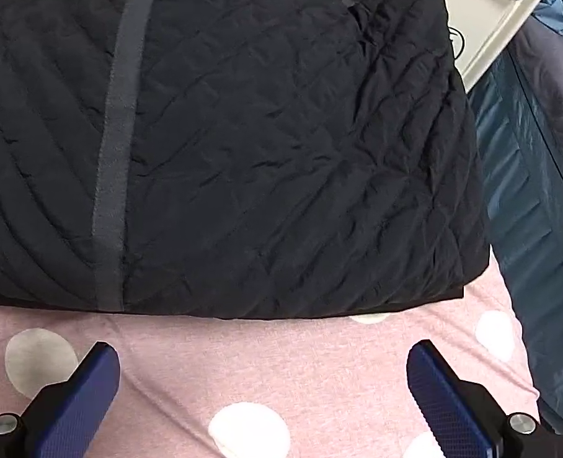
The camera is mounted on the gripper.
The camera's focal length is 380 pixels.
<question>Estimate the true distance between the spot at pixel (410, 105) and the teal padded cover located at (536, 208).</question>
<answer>Roughly 906 mm in a straight line.</answer>
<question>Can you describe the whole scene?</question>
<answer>A black quilted item with a dark grey strip lies on a pink cloth with pale spots. Two gripper fingers reach in from the bottom corners. Bluish padded fabric runs along the right side, with part of a white object near the top right.</answer>
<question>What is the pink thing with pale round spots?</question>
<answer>It is a piece of fabric spread out like a sheet or cover.</answer>
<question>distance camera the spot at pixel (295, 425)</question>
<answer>297 mm.</answer>
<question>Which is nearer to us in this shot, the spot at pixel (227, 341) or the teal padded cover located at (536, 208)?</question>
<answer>It's the spot at pixel (227, 341).</answer>
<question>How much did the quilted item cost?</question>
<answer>The photo doesn't show its price, so I can't tell.</answer>
